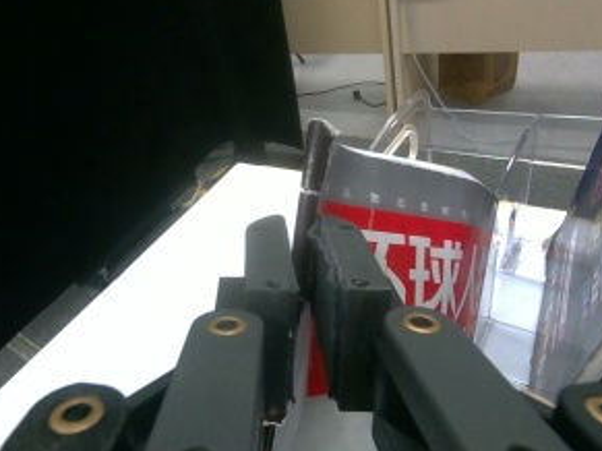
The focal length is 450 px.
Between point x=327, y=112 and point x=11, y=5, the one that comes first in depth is point x=11, y=5.
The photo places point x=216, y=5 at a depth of 137.4 centimetres.
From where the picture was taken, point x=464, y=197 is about 16.9 centimetres away.
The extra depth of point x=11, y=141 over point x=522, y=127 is 71.8 centimetres.
